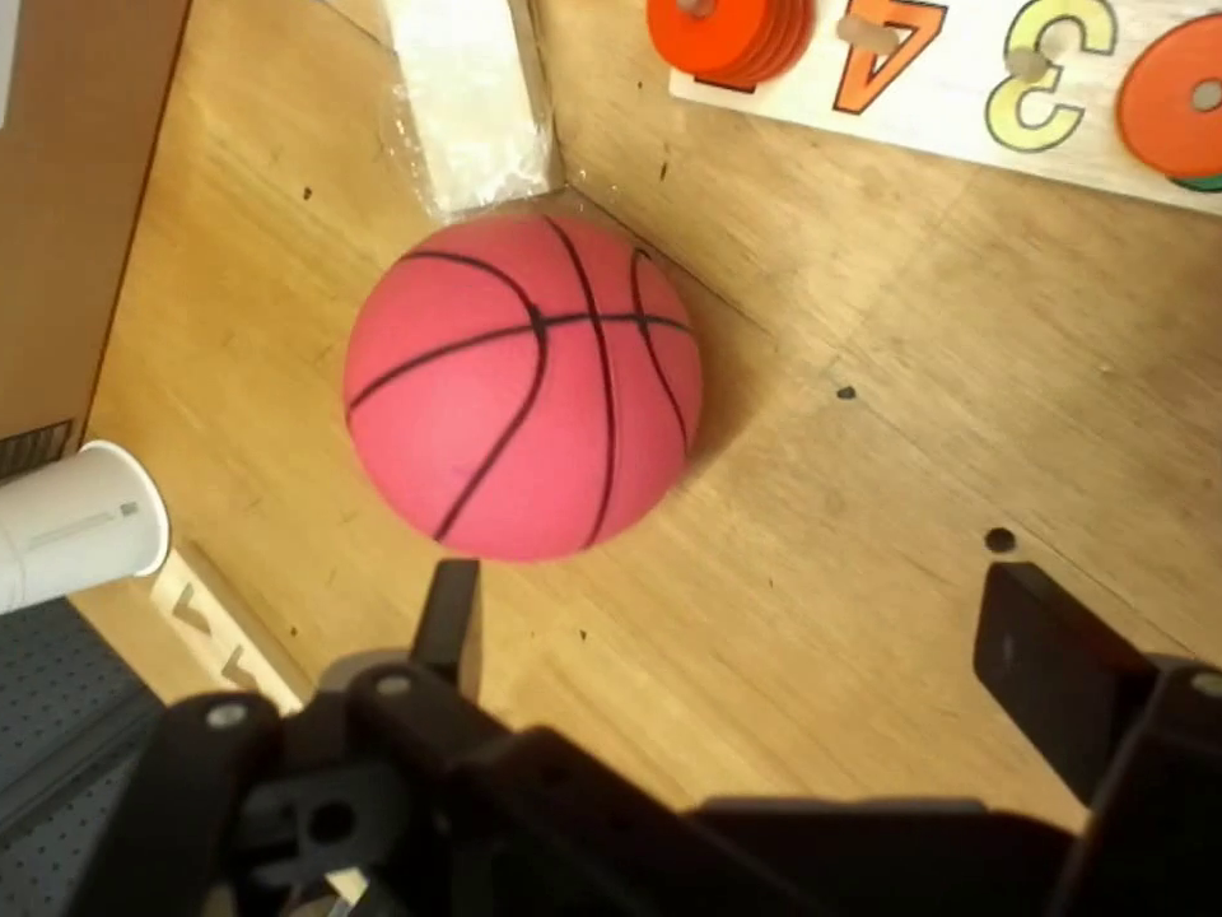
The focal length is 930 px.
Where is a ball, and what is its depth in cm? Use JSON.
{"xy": [522, 358], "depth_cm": 25.6}
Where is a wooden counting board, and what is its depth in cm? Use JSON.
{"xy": [1179, 103], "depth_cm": 22.4}
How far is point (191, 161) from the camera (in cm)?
45.6
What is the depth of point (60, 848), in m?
1.050
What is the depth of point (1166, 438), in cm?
27.6
